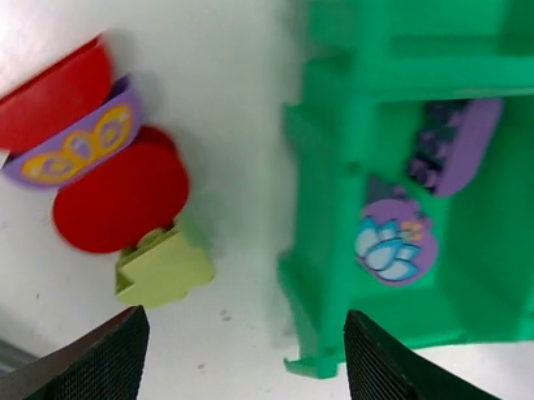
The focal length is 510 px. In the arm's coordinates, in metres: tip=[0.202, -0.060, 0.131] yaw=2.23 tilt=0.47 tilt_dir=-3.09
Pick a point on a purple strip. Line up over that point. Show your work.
Purple strip: at (70, 150)
Spot straight below the gripper: (193, 197)
Offset right in the picture ≈ -0.049 m
Offset up in the picture ≈ 0.025 m
Picture right, in the arm's axes = (cos(yaw), sin(yaw)) = (cos(2.23), sin(2.23)) = (-0.612, 0.790)
Picture up, in the arm's axes = (-sin(yaw), cos(yaw)) = (-0.790, -0.612)
Move = offset right · picture right + offset up · picture up = -0.049 · (-0.612, 0.790) + 0.025 · (-0.790, -0.612) = (0.010, -0.054) m
Target = tip + move = (0.202, -0.060) + (0.010, -0.054) = (0.212, -0.114) m
Distance to move = √(0.010² + (-0.054)²) = 0.055 m
Lined up already (within 0.02 m)? 0.055 ≥ 0.02, so no
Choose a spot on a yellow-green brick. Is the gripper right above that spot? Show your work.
Yellow-green brick: at (164, 267)
Spot straight below the gripper: (193, 197)
Offset right in the picture ≈ -0.016 m
Offset up in the picture ≈ -0.029 m
Picture right, in the arm's axes = (cos(yaw), sin(yaw)) = (cos(2.23), sin(2.23)) = (-0.612, 0.790)
Picture up, in the arm's axes = (-sin(yaw), cos(yaw)) = (-0.790, -0.612)
Move = offset right · picture right + offset up · picture up = -0.016 · (-0.612, 0.790) + (-0.029) · (-0.790, -0.612) = (0.033, 0.005) m
Target = tip + move = (0.202, -0.060) + (0.033, 0.005) = (0.235, -0.055) m
Distance to move = √(0.033² + 0.005²) = 0.033 m
Lined up (within 0.02 m)? 0.033 ≥ 0.02, so no
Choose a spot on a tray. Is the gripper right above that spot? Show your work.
Tray: at (305, 291)
Spot straight below the gripper: (193, 197)
Offset right in the picture ≈ 0.053 m
Offset up in the picture ≈ -0.054 m
Picture right, in the arm's axes = (cos(yaw), sin(yaw)) = (cos(2.23), sin(2.23)) = (-0.612, 0.790)
Picture up, in the arm's axes = (-sin(yaw), cos(yaw)) = (-0.790, -0.612)
Move = offset right · picture right + offset up · picture up = 0.053 · (-0.612, 0.790) + (-0.054) · (-0.790, -0.612) = (0.010, 0.075) m
Target = tip + move = (0.202, -0.060) + (0.010, 0.075) = (0.212, 0.015) m
Distance to move = √(0.010² + 0.075²) = 0.076 m
Lined up (within 0.02 m)? 0.076 ≥ 0.02, so no
